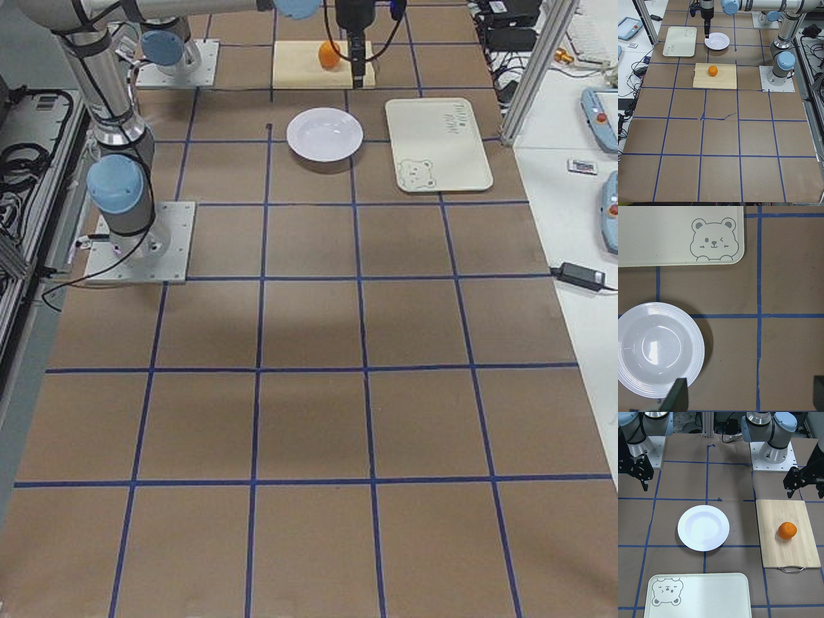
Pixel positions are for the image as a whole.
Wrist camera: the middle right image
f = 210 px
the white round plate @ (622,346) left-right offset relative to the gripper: 27.3 cm left
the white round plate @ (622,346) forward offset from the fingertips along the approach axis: 31.5 cm
